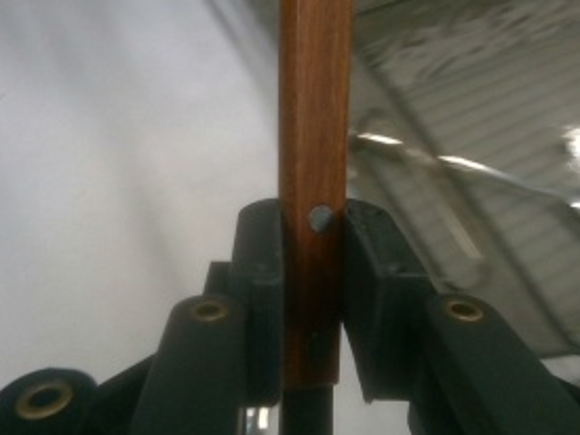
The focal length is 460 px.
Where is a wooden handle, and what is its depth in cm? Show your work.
Location: (304, 199)
Edge pixels: (281, 169), (344, 170)
Size in pixels = sqrt((344 - 281)^2 + (170 - 169)^2) = 63 px
Actual size ≈ 1.2 cm
Distance from the camera = focal length * actual size / size in pixels = 460 * 1.2 / 63 = 8.8 cm
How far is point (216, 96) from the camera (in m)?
0.26
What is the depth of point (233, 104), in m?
0.26
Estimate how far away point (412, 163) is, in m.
0.25
